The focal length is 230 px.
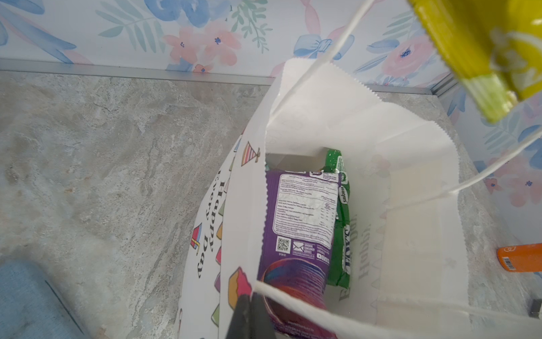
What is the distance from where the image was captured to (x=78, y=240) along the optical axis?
281mm

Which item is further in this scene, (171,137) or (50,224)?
(171,137)

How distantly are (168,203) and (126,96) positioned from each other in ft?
0.650

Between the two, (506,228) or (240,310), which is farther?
(506,228)

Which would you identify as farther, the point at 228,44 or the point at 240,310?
the point at 228,44

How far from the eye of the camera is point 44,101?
0.330 meters

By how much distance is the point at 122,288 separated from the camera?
0.918 ft

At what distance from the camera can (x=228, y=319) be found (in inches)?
3.59

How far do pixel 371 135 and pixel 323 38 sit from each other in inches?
13.84

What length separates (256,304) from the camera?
0.258 ft

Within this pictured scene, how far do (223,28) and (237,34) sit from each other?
0.106ft

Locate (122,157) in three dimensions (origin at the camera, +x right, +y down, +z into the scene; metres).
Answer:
(-0.235, -0.017, 0.341)

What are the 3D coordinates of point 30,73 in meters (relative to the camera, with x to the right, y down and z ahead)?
(-0.389, -0.145, 0.338)

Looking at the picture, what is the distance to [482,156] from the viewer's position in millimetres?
719

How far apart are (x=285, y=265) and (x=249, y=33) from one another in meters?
0.418

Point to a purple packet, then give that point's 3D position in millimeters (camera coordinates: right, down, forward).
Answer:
(299, 214), at (24, 38, 203)

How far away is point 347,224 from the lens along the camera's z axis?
0.777 ft

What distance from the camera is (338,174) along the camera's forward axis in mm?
232
